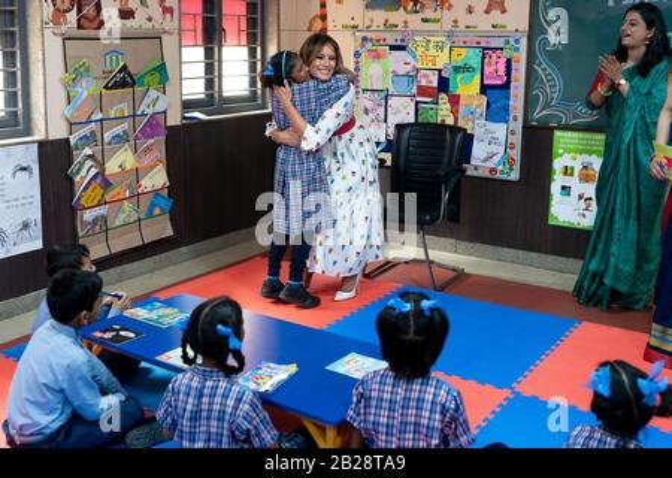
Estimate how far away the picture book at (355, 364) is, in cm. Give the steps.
Edge pixels: (325, 369), (386, 363)
Physical size ≈ 21.7 cm
Size in the image = sqrt((386 - 325)^2 + (369 - 363)^2) = 61 px
Focal length ≈ 760 px
Depth = focal length * physical size / size in the image = 760 * 21.7 / 61 = 270.4 cm
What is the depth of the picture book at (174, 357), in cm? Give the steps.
Edge pixels: (156, 359), (181, 348)
Physical size ≈ 9.7 cm
Size in the image = sqrt((181 - 156)^2 + (359 - 348)^2) = 27 px
Depth = focal length * physical size / size in the image = 760 * 9.7 / 27 = 273.0 cm
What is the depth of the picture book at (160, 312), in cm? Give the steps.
Edge pixels: (127, 309), (182, 328)
Physical size ≈ 24.9 cm
Size in the image = sqrt((182 - 127)^2 + (328 - 309)^2) = 58 px
Depth = focal length * physical size / size in the image = 760 * 24.9 / 58 = 326.3 cm
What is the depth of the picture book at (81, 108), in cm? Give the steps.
Edge pixels: (64, 109), (96, 109)
Physical size ≈ 18.4 cm
Size in the image = 96 - 64 = 32 px
Depth = focal length * physical size / size in the image = 760 * 18.4 / 32 = 437.0 cm
